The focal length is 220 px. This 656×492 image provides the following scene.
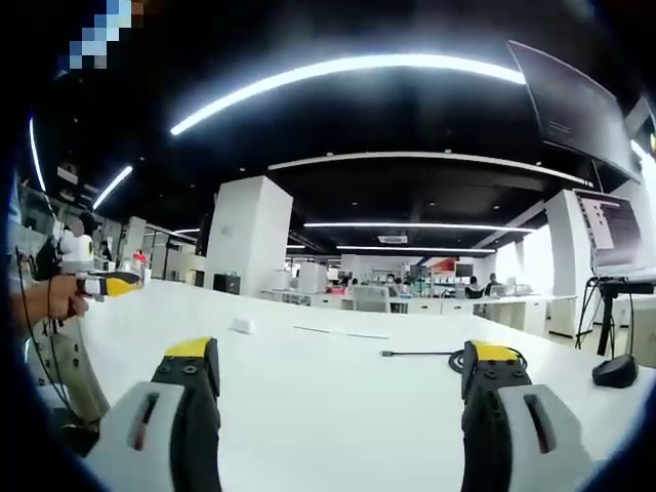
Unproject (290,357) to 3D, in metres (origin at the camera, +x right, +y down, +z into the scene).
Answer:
(-0.090, 0.198, 0.356)

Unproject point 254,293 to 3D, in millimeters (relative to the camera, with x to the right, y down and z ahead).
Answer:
(-1283, 659, 3043)

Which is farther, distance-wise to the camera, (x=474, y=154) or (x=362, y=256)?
(x=362, y=256)

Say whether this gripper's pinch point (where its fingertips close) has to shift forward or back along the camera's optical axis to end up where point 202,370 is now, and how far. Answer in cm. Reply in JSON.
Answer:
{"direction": "back", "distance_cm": 6.6}

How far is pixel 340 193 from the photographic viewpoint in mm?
4041

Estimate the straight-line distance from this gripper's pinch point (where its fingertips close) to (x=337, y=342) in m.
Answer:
0.406

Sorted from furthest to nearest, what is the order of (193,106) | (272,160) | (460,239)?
(460,239) > (272,160) > (193,106)

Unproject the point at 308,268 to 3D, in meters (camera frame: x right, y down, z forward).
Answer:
(-0.415, 0.236, 2.814)

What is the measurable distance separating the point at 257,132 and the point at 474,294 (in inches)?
156.98

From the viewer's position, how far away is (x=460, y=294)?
3064mm

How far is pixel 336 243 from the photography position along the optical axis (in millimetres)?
5462

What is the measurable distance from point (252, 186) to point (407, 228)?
3.649m

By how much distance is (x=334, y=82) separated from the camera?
1789 mm

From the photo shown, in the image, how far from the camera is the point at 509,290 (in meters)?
3.908

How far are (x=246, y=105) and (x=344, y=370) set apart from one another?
111.47 inches

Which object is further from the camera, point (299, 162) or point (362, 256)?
point (362, 256)

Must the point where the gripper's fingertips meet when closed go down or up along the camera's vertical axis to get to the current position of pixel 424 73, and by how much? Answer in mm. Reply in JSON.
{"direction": "up", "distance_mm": 1856}

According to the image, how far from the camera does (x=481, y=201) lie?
3700 mm

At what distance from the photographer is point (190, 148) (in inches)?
101.22

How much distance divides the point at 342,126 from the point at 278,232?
6.927 feet

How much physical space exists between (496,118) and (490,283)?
351.0cm

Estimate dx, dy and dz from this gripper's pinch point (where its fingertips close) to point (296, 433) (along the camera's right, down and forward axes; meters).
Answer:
(-0.050, 0.108, 0.011)

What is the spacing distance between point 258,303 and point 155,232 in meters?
6.576

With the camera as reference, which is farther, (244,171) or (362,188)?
(362,188)

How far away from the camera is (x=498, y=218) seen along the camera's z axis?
13.950 ft

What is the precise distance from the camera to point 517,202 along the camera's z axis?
3.424 m

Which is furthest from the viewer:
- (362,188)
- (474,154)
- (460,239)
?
(460,239)
